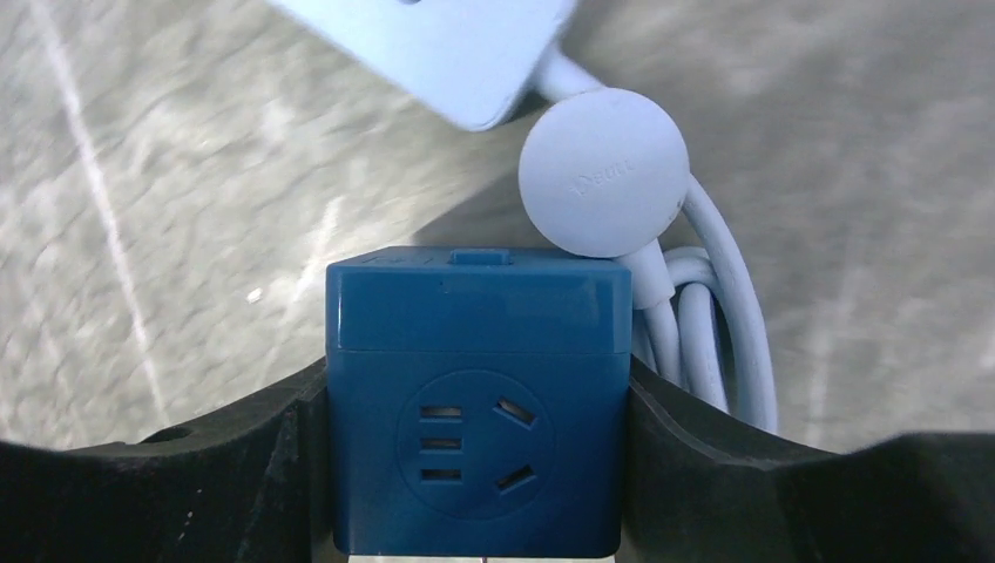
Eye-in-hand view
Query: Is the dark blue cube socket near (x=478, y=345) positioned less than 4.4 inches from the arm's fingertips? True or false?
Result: True
